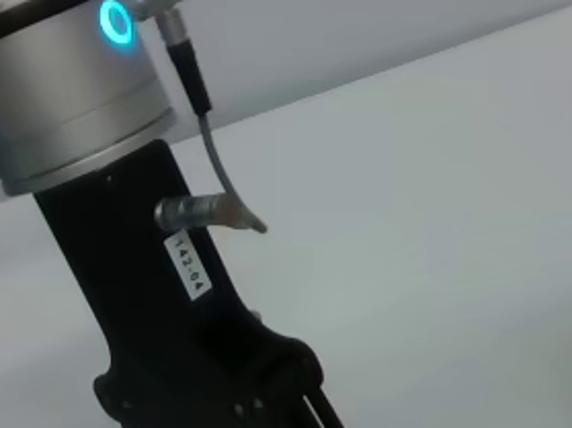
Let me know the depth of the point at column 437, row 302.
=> Maybe 22.7in.
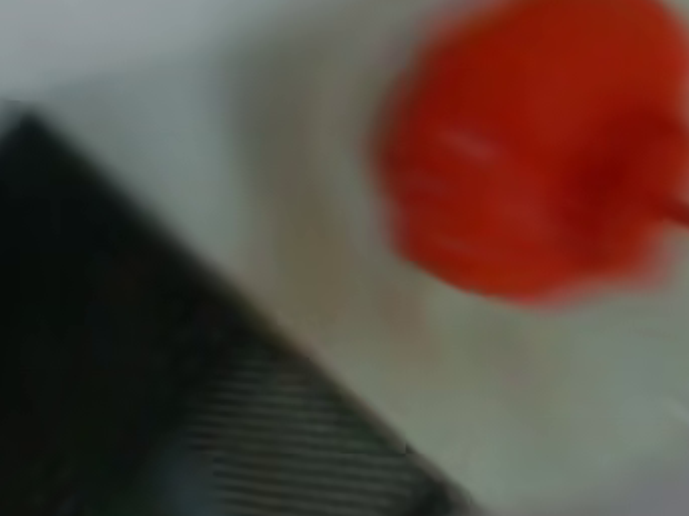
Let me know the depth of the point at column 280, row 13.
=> Maybe 11.0in.
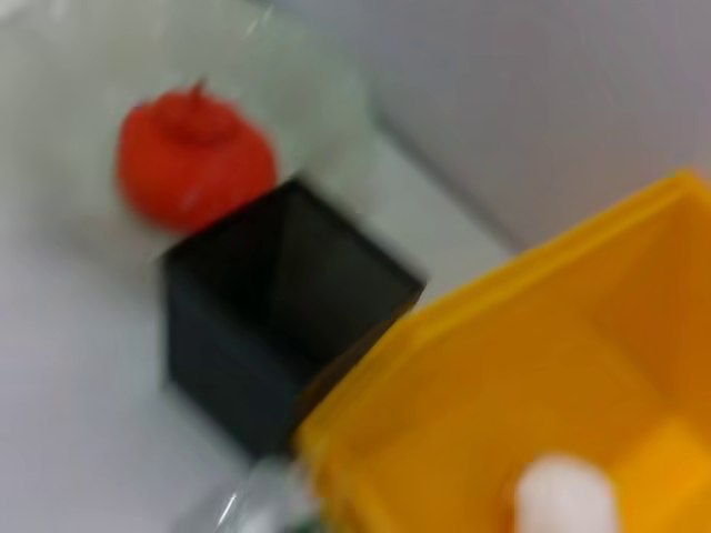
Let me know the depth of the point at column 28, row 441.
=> Maybe 11.6in.
